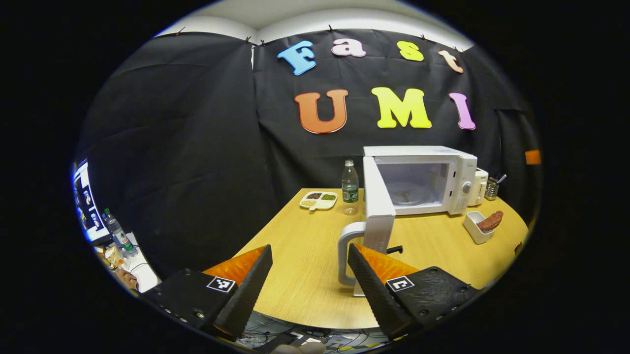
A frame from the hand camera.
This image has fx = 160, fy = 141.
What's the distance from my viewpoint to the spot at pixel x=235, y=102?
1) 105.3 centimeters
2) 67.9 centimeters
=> 2
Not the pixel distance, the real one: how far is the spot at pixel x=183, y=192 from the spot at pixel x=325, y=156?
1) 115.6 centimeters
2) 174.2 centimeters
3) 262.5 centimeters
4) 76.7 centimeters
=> 4
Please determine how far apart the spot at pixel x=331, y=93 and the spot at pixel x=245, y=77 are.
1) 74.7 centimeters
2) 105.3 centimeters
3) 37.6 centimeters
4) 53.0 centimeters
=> 4
